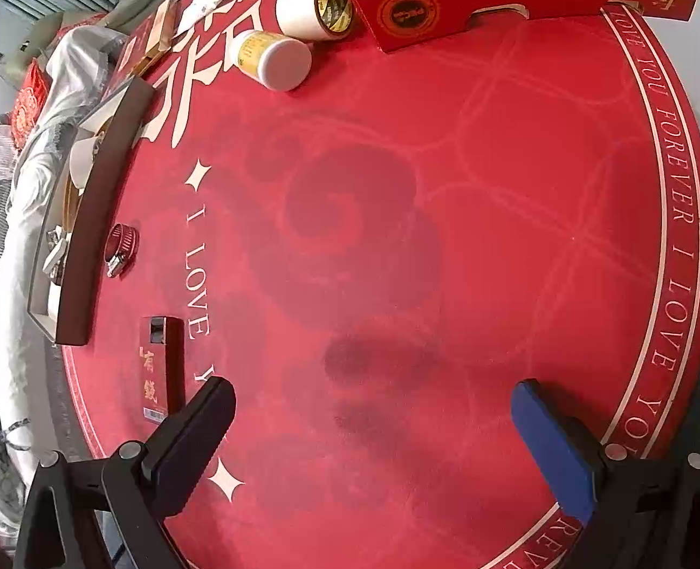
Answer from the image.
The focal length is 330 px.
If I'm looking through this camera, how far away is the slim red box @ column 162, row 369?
17.1 cm.
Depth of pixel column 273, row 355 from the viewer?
15.2 cm.
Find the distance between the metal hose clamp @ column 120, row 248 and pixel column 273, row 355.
16.7 cm.
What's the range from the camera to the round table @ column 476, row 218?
12.6 cm.
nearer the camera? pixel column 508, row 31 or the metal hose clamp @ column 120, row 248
Pixel column 508, row 31.
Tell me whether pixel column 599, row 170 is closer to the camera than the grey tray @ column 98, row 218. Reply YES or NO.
YES.
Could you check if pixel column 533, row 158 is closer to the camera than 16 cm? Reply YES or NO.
YES.
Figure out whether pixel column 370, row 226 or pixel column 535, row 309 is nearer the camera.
Pixel column 535, row 309.
